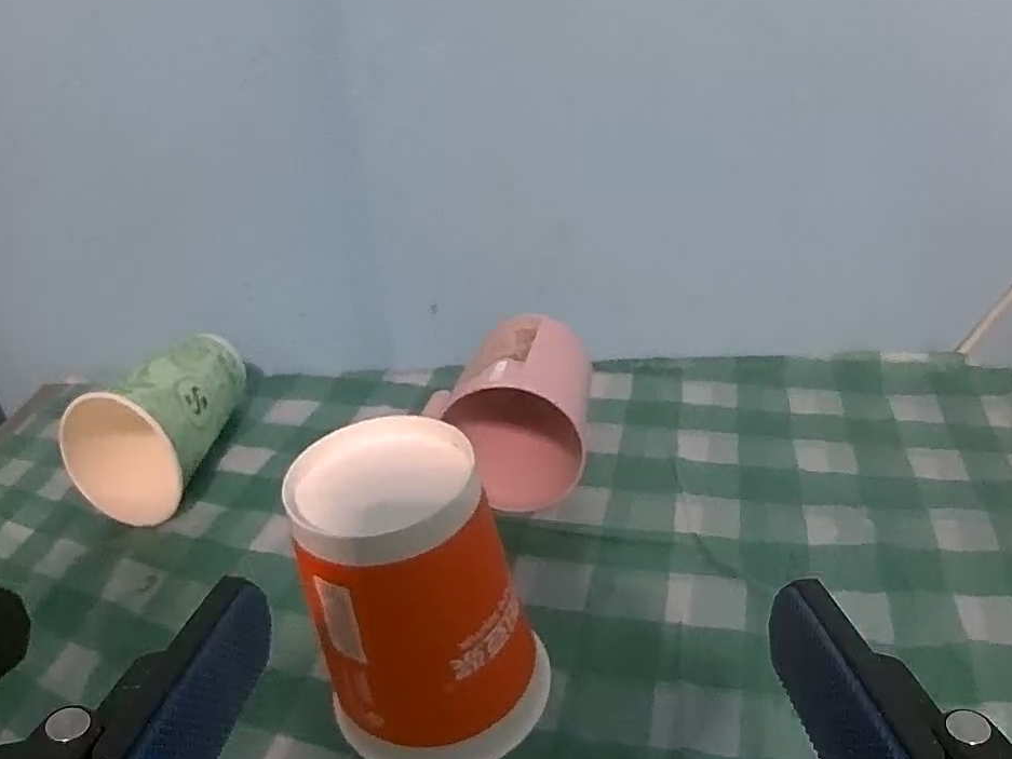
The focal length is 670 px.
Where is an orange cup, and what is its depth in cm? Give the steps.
Position in the image: (437, 664)
Edges: (313, 622), (508, 573)
Apparent size = sqrt((508 - 313)^2 + (622 - 573)^2) = 201 px
Actual size ≈ 6.1 cm
Depth = focal length * actual size / apparent size = 670 * 6.1 / 201 = 20.3 cm
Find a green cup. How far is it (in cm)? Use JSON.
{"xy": [131, 441], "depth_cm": 35.2}
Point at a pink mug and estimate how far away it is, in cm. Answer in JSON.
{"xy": [522, 431], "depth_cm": 36.2}
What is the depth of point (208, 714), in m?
0.082
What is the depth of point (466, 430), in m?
0.344
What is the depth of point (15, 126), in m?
0.402
